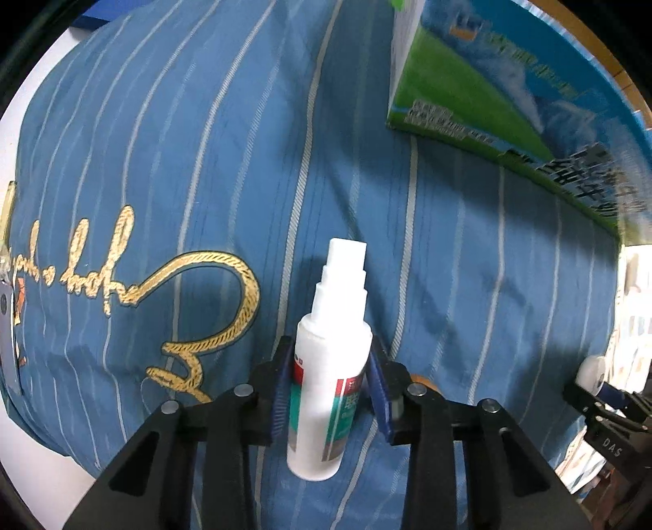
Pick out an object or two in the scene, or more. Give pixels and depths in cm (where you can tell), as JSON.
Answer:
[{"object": "white spray bottle", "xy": [326, 367], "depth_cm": 8.6}, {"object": "green-and-blue milk carton box", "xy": [509, 90]}]

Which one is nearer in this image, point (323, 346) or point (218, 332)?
point (323, 346)

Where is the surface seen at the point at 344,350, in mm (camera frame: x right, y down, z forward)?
(6, 26, 85)

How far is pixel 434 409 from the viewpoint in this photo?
0.214 feet

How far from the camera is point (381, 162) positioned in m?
0.11

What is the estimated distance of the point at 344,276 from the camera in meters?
0.09

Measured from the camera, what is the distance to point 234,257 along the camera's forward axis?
11.0 centimetres

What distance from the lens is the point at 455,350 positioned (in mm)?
113

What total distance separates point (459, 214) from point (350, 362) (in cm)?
8.8

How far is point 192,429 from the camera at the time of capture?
60 millimetres

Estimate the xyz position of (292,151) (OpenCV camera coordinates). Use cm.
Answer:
(-1.7, -5.9, 10.8)

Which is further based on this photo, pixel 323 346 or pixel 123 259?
pixel 123 259

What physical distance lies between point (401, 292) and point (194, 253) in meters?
0.10

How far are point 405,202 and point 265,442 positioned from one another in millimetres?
112

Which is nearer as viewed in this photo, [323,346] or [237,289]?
[323,346]

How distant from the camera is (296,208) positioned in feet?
0.36

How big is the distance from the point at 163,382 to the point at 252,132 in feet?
0.47

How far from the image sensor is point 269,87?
106 mm
